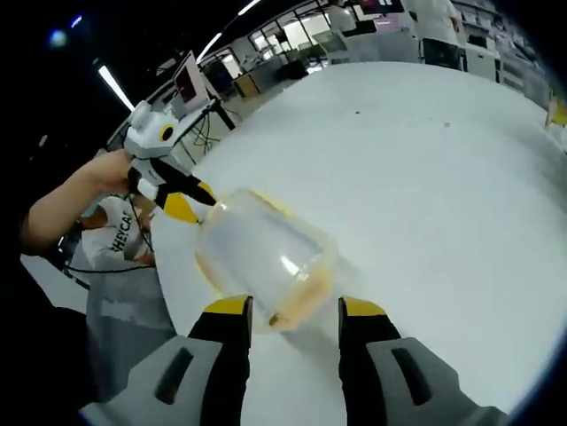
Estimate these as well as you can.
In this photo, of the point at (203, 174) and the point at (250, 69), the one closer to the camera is the point at (203, 174).
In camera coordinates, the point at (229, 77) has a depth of 4.23 m.
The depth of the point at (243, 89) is 3.99 m.
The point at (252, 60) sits 3.89 m from the camera.
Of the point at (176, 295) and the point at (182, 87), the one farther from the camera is the point at (182, 87).
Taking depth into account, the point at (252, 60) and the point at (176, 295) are 5.87 m apart.
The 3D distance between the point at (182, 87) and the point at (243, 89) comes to 4.38 m.
